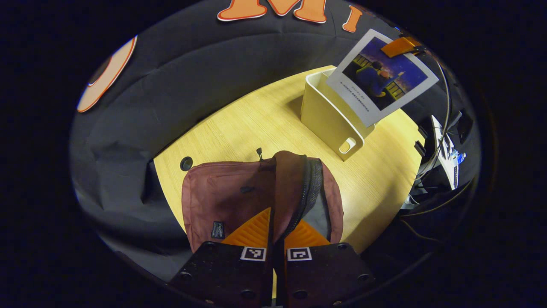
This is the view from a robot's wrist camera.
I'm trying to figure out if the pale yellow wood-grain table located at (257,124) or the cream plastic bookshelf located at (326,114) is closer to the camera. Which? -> the cream plastic bookshelf
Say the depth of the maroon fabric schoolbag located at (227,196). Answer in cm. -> 30.4cm
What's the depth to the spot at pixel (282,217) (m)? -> 0.111m
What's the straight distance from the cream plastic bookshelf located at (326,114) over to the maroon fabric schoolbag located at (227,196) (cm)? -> 34.6cm
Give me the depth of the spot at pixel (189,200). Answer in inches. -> 10.7in
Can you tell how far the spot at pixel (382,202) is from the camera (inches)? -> 13.1in
